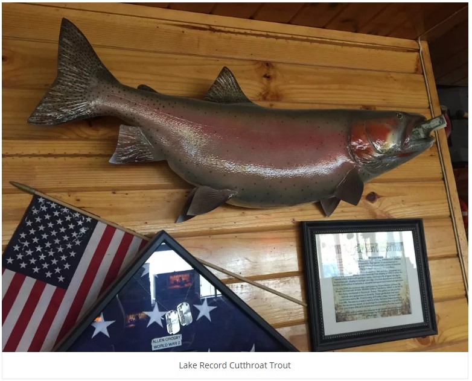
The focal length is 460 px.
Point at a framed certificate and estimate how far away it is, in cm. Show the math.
Position in the image: (366, 282)
Edges: (313, 222), (414, 336)
Size in pixels = sqrt((414 - 313)^2 + (336 - 222)^2) = 152 px
True size ≈ 39.3 cm
Distance from the camera = focal length * true size / size in pixels = 460 * 39.3 / 152 = 118.9 cm
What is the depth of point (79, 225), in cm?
101.8
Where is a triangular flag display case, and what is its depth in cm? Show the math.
Position in the image: (171, 310)
Edges: (93, 307), (296, 350)
Size in pixels = sqrt((296 - 93)^2 + (350 - 307)^2) = 208 px
True size ≈ 43.0 cm
Distance from the camera = focal length * true size / size in pixels = 460 * 43.0 / 208 = 95.1 cm
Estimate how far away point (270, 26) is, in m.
1.28
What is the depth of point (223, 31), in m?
1.23
